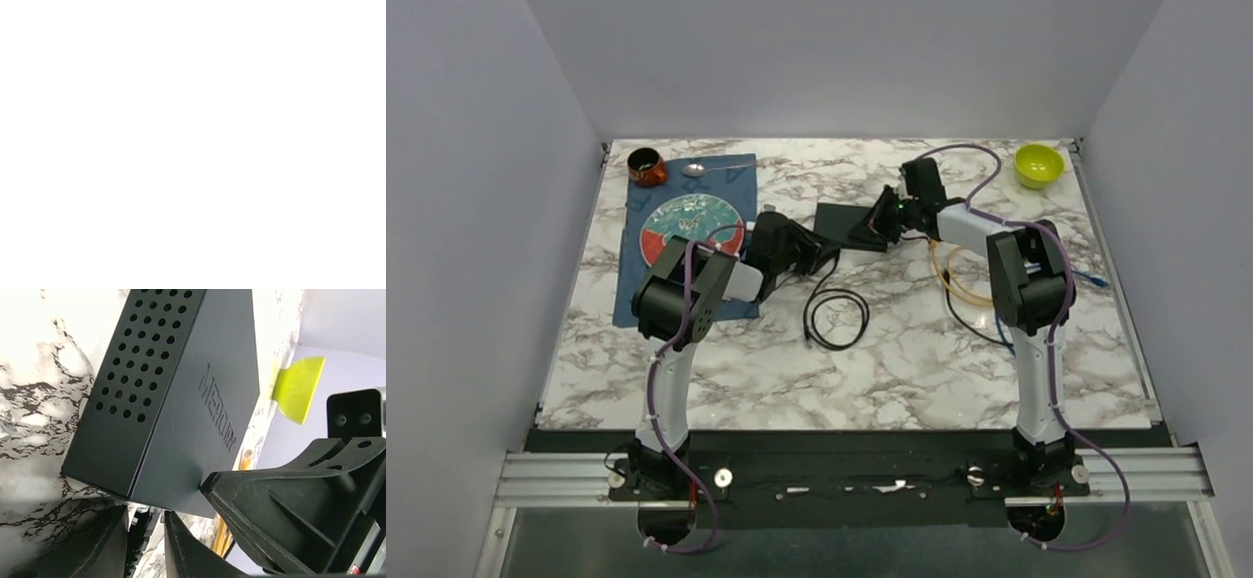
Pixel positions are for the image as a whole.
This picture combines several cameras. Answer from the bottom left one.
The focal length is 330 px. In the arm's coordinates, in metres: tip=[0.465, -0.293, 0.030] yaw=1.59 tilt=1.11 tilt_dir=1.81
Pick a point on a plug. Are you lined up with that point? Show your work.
Plug: pixel (139, 542)
Where the gripper would land if lowered straight down: (139, 518)
Gap right in the image ≈ -0.008 m
Gap up in the image ≈ -0.006 m
Image right, in the arm's axes = (cos(yaw), sin(yaw)) = (cos(1.59), sin(1.59)) = (-0.019, 1.000)
Image up, in the arm's axes = (-sin(yaw), cos(yaw)) = (-1.000, -0.019)
Move = gap right · image right + gap up · image up = -0.008 · (-0.019, 1.000) + (-0.006) · (-1.000, -0.019) = (0.006, -0.008) m
Goal = tip + move = (0.465, -0.293) + (0.006, -0.008) = (0.471, -0.301) m
Length of the move = √(0.006² + (-0.008)²) = 0.010 m
Lined up (within 0.02 m)? 0.010 < 0.02, so yes
